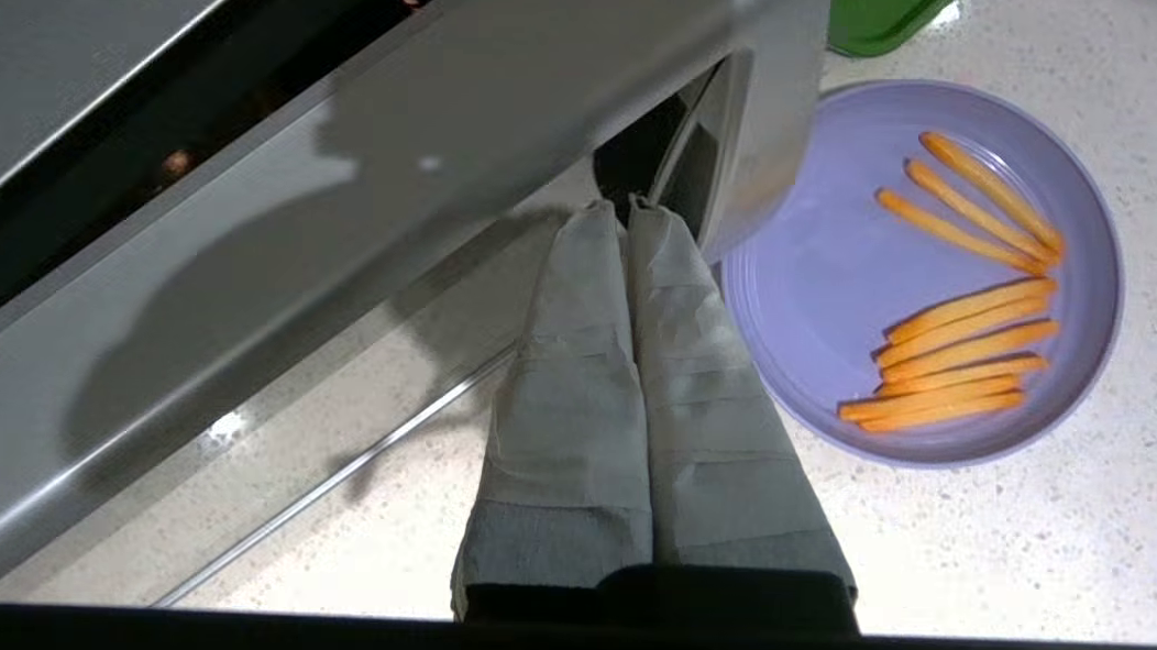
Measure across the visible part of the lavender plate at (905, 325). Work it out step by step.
Actual size ≈ 20.2 cm
Endpoints: (834, 443), (1032, 118)
Apparent size = √((1032 − 834)² + (443 − 118)²) = 381 px
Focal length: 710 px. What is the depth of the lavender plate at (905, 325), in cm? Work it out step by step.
Distance = focal length × actual size / apparent size = 710 × 20.2 / 381 = 37.6 cm
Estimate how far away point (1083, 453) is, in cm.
36.9
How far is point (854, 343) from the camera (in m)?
0.379
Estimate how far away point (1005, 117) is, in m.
0.375
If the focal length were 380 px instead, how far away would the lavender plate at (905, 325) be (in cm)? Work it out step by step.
Distance = focal length × actual size / apparent size = 380 × 20.2 / 381 = 20.1 cm
